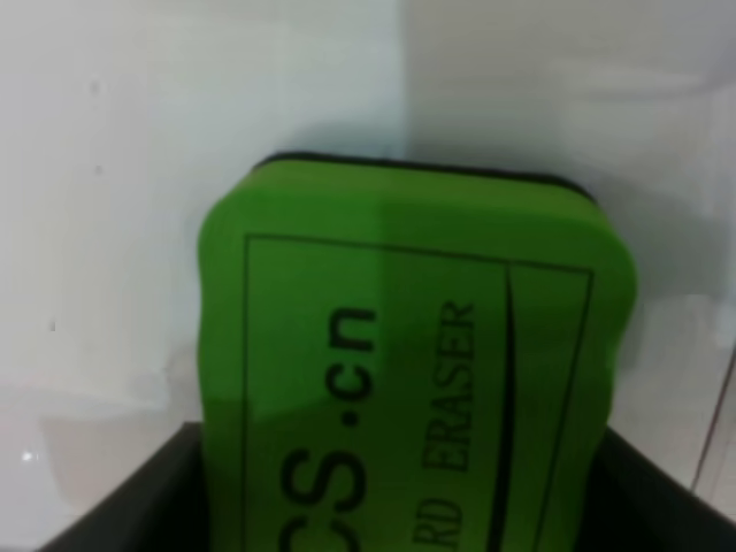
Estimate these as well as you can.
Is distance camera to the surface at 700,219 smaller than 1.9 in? no
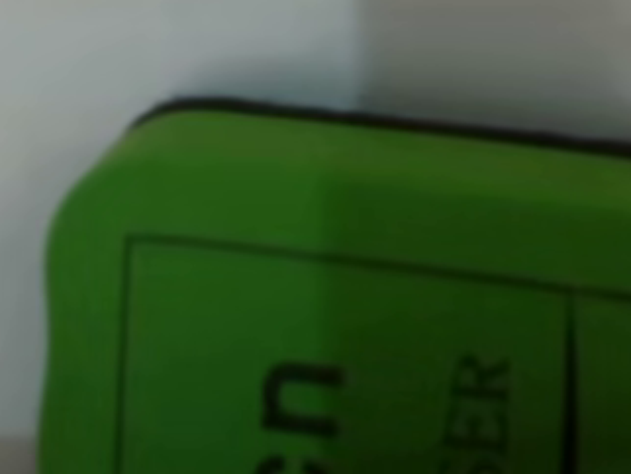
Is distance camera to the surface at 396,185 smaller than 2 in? no
